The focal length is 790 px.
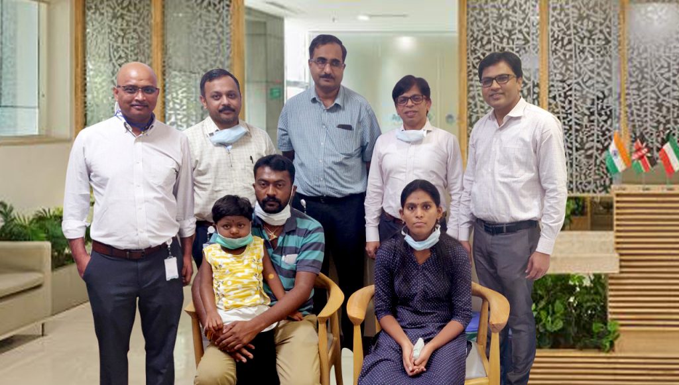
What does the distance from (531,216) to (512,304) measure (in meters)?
0.41

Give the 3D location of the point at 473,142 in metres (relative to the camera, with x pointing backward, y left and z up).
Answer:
(-3.72, -0.63, 0.23)

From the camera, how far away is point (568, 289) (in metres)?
5.07

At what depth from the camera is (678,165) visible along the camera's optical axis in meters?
5.34

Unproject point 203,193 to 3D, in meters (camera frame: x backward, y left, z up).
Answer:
(-3.68, 0.63, 0.00)

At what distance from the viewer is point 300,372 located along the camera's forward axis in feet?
10.0

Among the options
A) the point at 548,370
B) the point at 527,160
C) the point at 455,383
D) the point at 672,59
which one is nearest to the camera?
the point at 455,383

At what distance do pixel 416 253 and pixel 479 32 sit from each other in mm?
3421

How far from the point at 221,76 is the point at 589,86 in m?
3.42

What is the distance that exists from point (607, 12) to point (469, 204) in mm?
3024

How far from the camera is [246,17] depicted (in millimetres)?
10578

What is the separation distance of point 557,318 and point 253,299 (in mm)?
2488

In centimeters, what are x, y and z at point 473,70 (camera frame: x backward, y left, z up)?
(-613, -104, 94)

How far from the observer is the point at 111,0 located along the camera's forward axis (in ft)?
21.8

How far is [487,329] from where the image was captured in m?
3.38

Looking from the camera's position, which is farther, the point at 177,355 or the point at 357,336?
the point at 177,355

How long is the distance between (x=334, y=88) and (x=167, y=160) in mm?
1072

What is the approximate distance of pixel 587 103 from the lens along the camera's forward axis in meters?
6.02

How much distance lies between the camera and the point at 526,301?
11.7ft

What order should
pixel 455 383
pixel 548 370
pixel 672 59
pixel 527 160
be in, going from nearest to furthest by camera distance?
1. pixel 455 383
2. pixel 527 160
3. pixel 548 370
4. pixel 672 59

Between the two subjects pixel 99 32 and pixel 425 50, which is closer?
pixel 99 32

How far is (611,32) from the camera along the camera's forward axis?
5.98 meters

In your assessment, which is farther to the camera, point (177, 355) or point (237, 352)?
point (177, 355)
